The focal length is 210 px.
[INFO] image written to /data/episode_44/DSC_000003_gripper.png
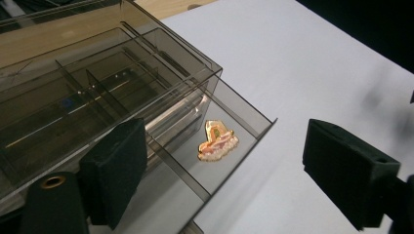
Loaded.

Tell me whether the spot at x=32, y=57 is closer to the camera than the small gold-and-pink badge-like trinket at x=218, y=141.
No
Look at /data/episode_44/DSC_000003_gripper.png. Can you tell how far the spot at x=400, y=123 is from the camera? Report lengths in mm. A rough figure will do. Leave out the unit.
358
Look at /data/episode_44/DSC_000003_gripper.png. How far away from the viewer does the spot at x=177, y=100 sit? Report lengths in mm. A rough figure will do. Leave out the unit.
162
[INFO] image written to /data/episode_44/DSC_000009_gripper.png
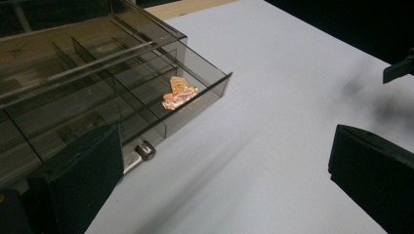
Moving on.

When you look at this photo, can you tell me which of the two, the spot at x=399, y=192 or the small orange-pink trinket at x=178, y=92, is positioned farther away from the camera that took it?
small orange-pink trinket at x=178, y=92
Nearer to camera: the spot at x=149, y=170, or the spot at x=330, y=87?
spot at x=149, y=170
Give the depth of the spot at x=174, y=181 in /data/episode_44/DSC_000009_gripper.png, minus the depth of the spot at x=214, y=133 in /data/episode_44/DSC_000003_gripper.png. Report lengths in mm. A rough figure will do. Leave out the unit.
56
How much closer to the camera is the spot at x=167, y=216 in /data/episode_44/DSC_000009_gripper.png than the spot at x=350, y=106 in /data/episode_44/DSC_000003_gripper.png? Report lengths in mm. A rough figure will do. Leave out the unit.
155
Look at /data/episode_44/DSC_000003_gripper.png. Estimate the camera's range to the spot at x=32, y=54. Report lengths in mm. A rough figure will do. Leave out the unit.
192
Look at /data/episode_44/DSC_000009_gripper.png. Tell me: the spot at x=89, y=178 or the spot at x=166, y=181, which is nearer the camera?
spot at x=89, y=178
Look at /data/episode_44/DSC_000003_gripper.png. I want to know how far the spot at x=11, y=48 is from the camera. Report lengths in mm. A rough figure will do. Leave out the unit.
180
